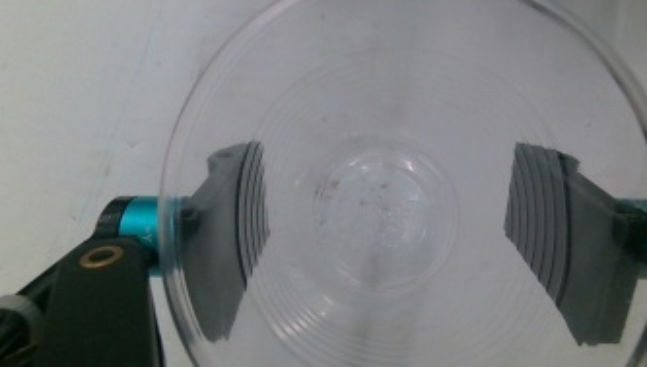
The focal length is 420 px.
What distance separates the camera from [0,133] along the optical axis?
0.846 feet

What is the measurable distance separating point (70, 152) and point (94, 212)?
4.2 cm

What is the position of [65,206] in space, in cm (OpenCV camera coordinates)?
(-14.0, 1.2, 23.7)

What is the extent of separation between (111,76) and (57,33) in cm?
5.6

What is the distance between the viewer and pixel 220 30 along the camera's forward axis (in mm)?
265

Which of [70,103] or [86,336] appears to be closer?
[86,336]

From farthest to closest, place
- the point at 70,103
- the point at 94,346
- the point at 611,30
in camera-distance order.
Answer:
the point at 70,103 → the point at 611,30 → the point at 94,346

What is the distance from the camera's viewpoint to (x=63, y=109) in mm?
259

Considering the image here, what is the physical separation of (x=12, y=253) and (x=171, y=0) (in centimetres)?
17.4

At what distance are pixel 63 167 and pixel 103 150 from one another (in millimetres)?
24

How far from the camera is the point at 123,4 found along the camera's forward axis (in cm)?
28.0

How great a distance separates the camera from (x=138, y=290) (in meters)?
0.07

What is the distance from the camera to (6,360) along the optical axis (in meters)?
0.07

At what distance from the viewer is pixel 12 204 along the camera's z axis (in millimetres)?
241

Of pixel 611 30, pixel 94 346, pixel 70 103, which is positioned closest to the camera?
pixel 94 346

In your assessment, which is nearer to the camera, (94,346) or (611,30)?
(94,346)

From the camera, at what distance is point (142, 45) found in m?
0.27

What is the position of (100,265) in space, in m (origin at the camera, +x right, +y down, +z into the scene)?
(-0.036, 0.013, 0.071)

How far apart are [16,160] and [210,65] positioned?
12.3cm

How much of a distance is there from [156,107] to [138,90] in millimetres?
18

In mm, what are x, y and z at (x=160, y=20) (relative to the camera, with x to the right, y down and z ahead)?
(-104, -105, 272)

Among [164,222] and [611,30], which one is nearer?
[164,222]

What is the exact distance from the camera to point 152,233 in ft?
0.28
